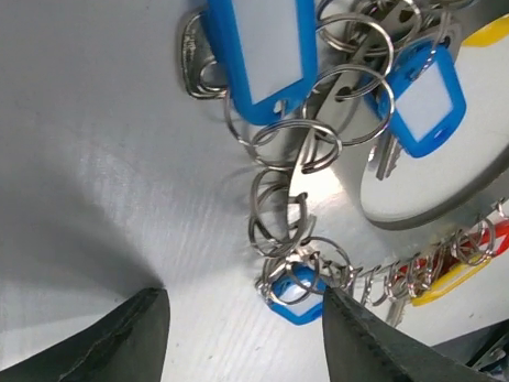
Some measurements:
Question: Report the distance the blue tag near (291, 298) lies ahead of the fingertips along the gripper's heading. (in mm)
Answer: 23 mm.

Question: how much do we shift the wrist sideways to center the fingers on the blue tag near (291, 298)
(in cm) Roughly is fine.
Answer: Right by 2 cm.

